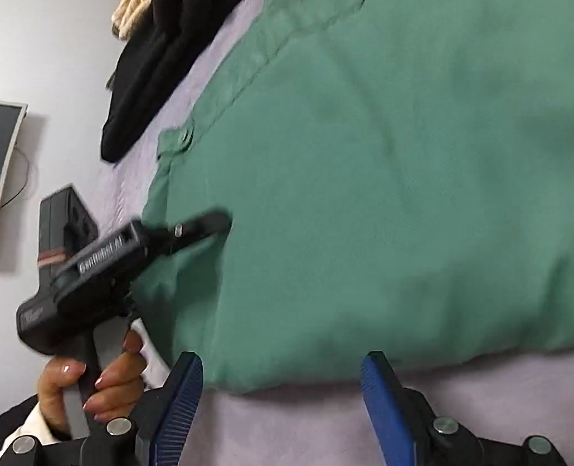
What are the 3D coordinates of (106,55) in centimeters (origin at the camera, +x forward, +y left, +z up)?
(159.6, 101.3, 105.5)

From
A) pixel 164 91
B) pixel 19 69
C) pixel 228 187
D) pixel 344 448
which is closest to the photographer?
pixel 344 448

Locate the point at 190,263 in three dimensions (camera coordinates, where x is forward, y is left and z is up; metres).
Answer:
(0.267, 0.077, -0.024)

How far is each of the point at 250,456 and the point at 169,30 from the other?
0.525 meters

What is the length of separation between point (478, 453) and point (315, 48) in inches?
9.90

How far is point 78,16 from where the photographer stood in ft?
4.957

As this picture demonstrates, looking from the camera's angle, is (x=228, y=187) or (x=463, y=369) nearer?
(x=463, y=369)

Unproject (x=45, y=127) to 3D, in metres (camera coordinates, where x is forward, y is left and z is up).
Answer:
(1.314, 1.154, 0.551)

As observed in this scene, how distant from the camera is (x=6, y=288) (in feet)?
3.518

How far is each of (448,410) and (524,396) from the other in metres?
0.038

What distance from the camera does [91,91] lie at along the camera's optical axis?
1.507m

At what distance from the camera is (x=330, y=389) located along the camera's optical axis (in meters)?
0.185

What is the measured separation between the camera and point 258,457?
213 millimetres

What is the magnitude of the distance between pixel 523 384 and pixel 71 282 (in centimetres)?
26.0

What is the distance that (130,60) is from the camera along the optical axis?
24.03 inches

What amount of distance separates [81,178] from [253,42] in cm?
143.1

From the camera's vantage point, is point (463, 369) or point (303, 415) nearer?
point (463, 369)

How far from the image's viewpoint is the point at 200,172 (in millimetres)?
313

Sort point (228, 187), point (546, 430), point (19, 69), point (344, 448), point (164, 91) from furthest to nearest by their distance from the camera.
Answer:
1. point (19, 69)
2. point (164, 91)
3. point (228, 187)
4. point (344, 448)
5. point (546, 430)

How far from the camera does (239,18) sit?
38.4cm

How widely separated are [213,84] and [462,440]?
0.390 m

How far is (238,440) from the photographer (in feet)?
0.766

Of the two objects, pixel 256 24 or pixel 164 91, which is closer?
pixel 256 24
